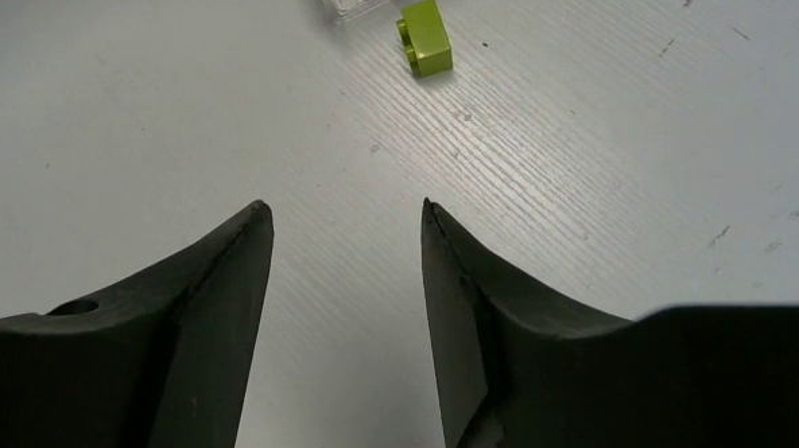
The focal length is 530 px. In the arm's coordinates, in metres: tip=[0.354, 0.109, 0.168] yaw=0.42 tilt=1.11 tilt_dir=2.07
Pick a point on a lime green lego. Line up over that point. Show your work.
Lime green lego: at (419, 27)
Where the gripper would land: (401, 243)
Gap right in the picture ≈ 0.013 m
Gap up in the picture ≈ 0.113 m
Picture right, in the arm's axes = (cos(yaw), sin(yaw)) = (cos(0.42), sin(0.42)) = (0.913, 0.408)
Picture up, in the arm's axes = (-sin(yaw), cos(yaw)) = (-0.408, 0.913)
Move = gap right × picture right + gap up × picture up = 0.013 × (0.913, 0.408) + 0.113 × (-0.408, 0.913) = (-0.034, 0.108) m
Goal = tip + move = (0.354, 0.109) + (-0.034, 0.108) = (0.320, 0.217) m
Length of the move = √((-0.034)² + 0.108²) = 0.113 m
Already lined up (within 0.02 m)? 0.113 ≥ 0.02, so no
